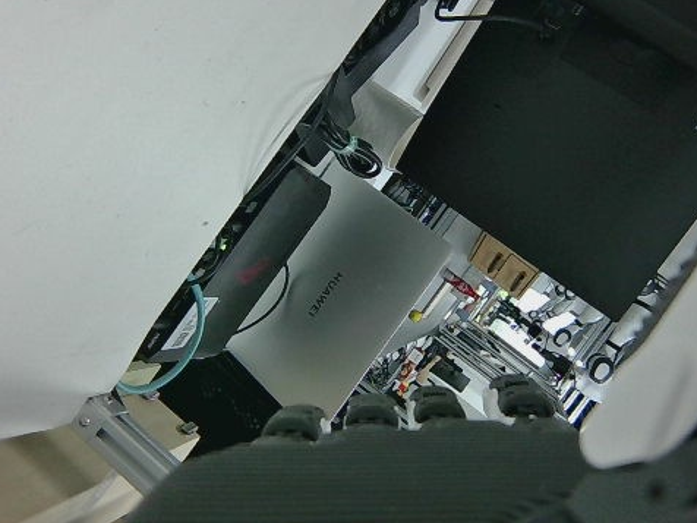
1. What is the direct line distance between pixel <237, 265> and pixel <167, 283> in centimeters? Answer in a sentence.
I get 18.1 cm.
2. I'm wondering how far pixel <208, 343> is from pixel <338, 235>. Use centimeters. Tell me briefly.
Just about 22.5 cm.
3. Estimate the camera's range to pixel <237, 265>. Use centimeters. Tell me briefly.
Approximately 75.6 cm.
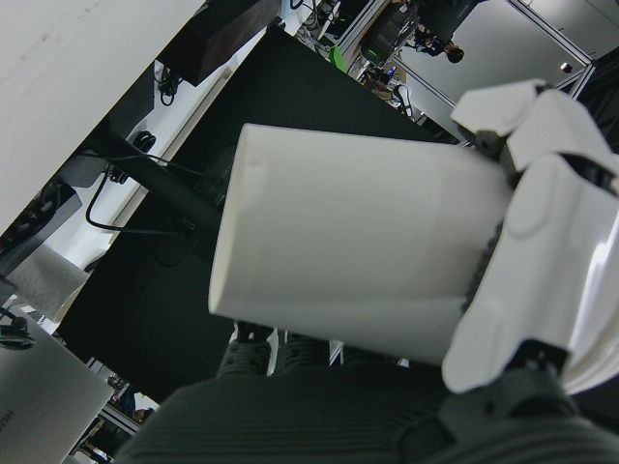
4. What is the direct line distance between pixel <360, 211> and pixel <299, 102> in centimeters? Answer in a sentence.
I get 54.2 cm.
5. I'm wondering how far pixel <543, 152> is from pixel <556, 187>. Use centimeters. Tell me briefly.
Just about 1.2 cm.
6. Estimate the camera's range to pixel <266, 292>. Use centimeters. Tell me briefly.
Approximately 11.0 cm.
